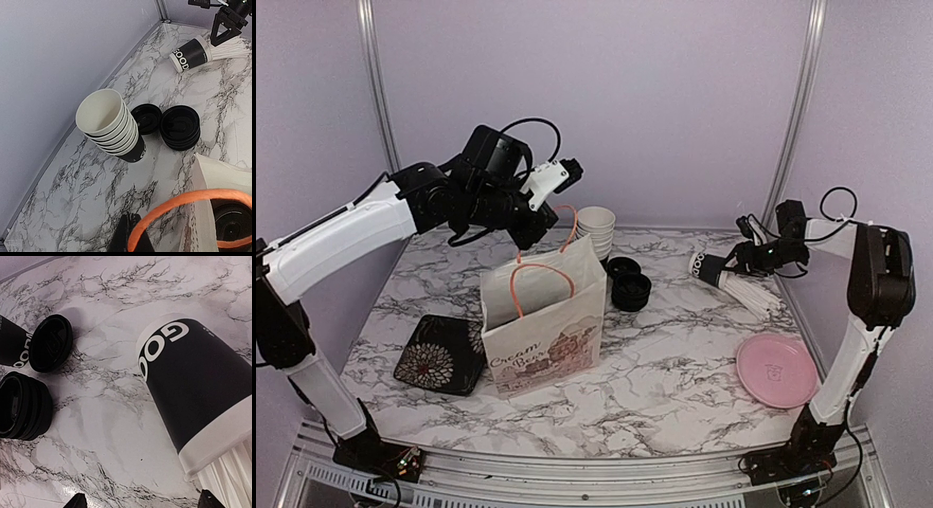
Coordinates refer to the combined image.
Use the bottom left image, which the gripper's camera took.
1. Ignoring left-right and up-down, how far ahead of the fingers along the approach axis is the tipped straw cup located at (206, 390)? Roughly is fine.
4 centimetres
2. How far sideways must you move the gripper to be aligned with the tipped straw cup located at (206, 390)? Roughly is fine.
right by 4 centimetres
